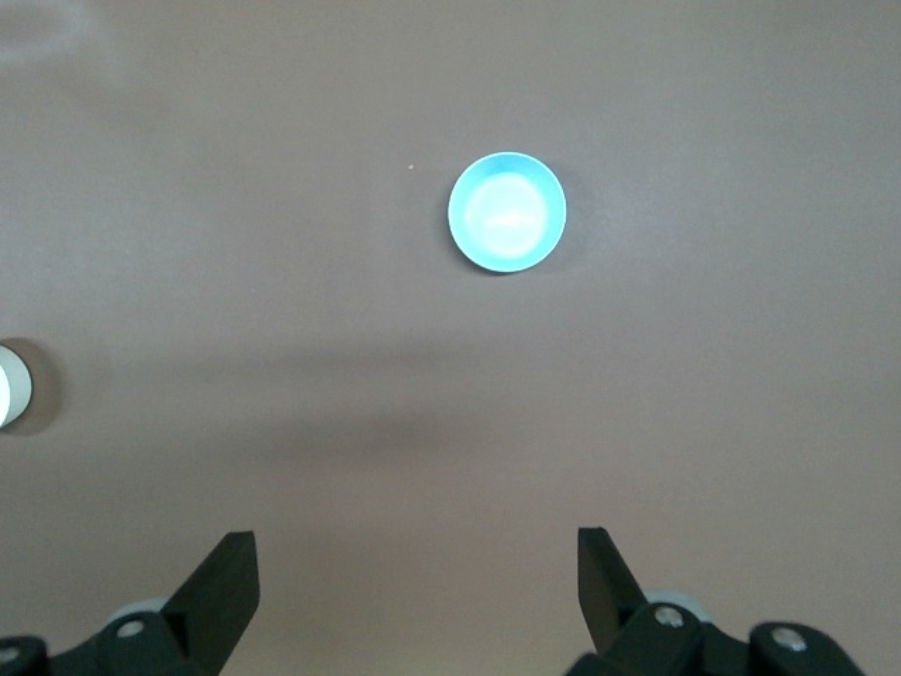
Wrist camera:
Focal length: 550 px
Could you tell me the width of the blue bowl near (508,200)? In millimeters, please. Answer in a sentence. For the blue bowl near (508,200), the width is 123 mm.
